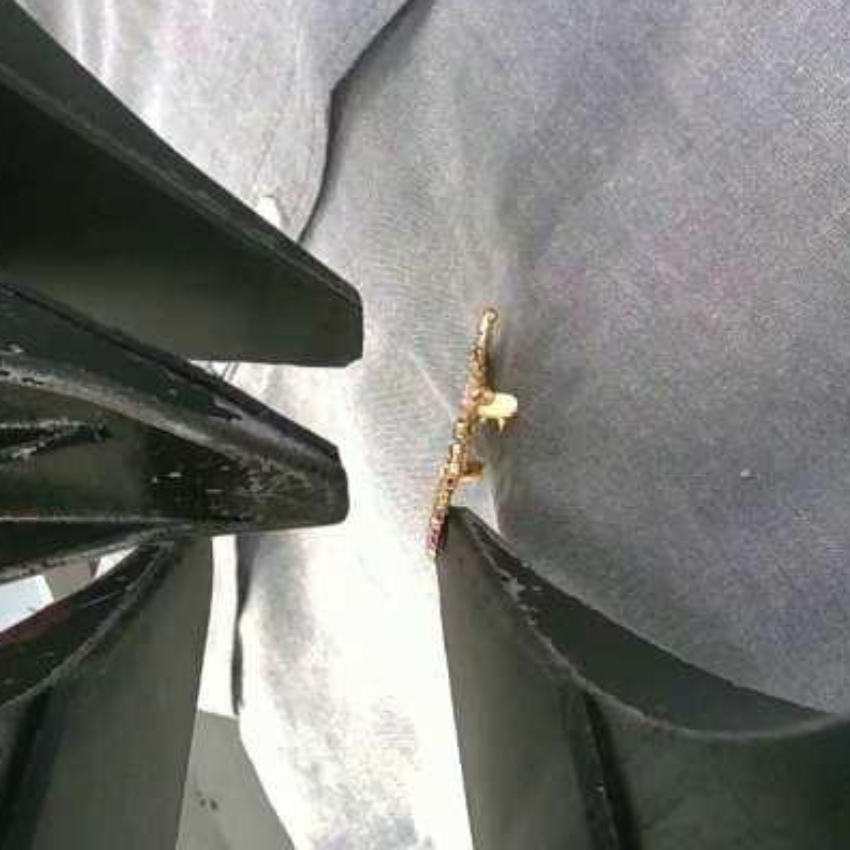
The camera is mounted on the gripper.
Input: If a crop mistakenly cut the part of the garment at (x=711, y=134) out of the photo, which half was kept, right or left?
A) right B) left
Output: B)
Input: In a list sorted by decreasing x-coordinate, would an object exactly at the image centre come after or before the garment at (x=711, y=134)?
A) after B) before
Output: A)
